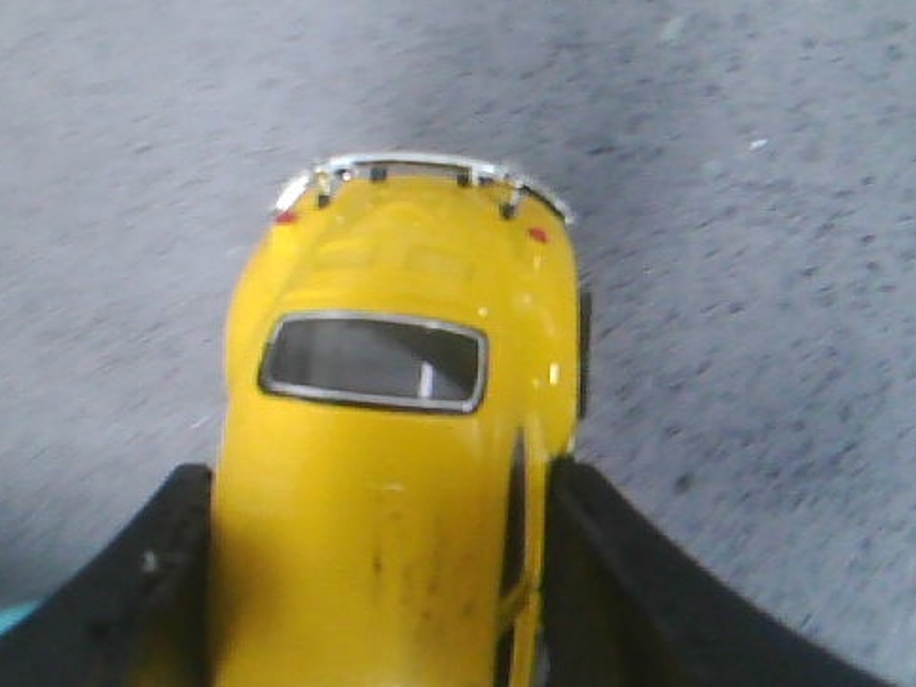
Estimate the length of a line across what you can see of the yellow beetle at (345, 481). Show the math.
True size ≈ 3.6 cm
Edge pixels: (217, 471), (544, 497)
Size in the image = sqrt((544 - 217)^2 + (497 - 471)^2) = 328 px
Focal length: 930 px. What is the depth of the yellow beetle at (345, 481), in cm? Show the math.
Depth = focal length * true size / size in the image = 930 * 3.6 / 328 = 10.2 cm
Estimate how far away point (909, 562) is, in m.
0.221
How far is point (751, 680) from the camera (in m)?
0.068
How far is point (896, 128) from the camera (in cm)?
22.1
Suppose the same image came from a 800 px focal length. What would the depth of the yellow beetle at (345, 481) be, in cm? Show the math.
Depth = focal length * true size / size in the image = 800 * 3.6 / 328 = 8.8 cm
